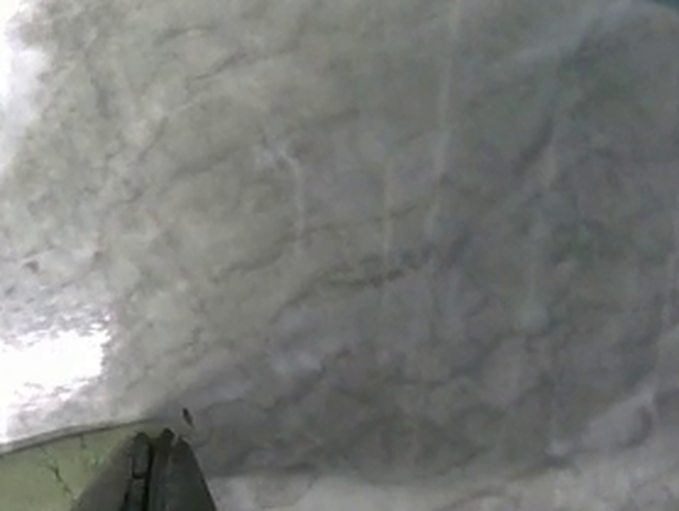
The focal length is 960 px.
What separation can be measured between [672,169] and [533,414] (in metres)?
0.040

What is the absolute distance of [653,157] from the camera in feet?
0.446

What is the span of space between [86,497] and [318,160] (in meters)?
0.055

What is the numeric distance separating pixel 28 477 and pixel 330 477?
0.049 m

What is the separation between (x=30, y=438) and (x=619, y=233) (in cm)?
9.3

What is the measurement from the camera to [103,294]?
140 mm

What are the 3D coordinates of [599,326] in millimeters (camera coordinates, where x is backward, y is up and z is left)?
(-144, -10, -36)

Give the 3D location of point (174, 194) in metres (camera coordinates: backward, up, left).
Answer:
(-0.135, 0.009, 0.023)

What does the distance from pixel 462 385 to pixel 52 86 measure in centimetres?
7.3

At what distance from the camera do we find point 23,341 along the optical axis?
0.142 m

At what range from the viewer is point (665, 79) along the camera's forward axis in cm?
13.3

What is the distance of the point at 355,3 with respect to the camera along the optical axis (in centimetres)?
12.8

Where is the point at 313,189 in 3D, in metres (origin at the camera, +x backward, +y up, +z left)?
(-0.136, 0.009, 0.004)

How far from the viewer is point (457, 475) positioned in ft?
0.498

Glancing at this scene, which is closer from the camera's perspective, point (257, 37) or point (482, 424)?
point (257, 37)

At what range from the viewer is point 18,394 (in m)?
0.145

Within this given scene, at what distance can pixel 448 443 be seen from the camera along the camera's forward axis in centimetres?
15.0

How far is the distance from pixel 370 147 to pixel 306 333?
2.9cm

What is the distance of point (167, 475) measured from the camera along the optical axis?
123mm
